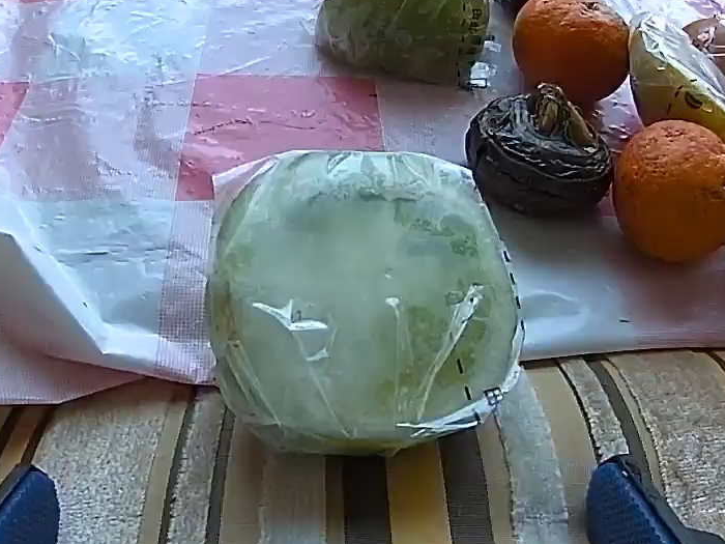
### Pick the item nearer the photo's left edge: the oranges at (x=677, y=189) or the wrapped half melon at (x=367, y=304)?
the wrapped half melon

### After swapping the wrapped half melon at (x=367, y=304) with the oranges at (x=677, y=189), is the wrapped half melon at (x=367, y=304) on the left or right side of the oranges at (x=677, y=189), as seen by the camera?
right

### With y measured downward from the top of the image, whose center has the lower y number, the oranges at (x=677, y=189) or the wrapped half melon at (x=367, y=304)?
the oranges

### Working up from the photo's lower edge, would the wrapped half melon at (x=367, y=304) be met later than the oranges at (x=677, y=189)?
no

